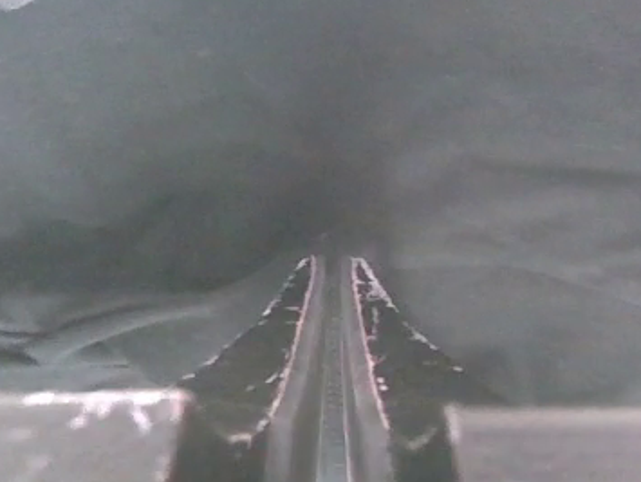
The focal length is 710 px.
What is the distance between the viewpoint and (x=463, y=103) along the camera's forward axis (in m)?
0.150

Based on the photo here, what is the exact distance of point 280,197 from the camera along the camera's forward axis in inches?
6.86

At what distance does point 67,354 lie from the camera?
217mm

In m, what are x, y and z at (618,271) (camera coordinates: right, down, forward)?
(0.078, 0.008, 0.182)

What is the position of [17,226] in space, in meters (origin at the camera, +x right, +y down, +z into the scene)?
(-0.081, -0.004, 0.189)

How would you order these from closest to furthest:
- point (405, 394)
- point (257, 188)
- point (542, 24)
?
point (405, 394)
point (542, 24)
point (257, 188)

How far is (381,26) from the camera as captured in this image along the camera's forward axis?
14.1 cm

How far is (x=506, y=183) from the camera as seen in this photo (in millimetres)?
163

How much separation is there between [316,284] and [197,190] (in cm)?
5.6

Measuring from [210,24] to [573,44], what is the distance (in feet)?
0.245

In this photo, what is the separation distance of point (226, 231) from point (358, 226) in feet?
0.113

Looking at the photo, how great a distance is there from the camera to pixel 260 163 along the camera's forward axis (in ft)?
0.551

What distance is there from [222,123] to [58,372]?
11.0cm

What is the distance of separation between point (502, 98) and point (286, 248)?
6.8 centimetres

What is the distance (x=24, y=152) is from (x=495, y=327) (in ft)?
0.436

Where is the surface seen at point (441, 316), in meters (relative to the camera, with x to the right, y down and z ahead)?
(0.034, 0.021, 0.197)

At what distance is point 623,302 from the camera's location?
192 millimetres

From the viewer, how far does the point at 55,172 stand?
17.4cm

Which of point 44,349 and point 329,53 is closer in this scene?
point 329,53

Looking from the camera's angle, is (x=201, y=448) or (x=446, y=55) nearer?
(x=201, y=448)

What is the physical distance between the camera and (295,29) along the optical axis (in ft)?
0.471

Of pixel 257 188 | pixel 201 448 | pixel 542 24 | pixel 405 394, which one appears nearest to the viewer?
pixel 201 448

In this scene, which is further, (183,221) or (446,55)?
(183,221)
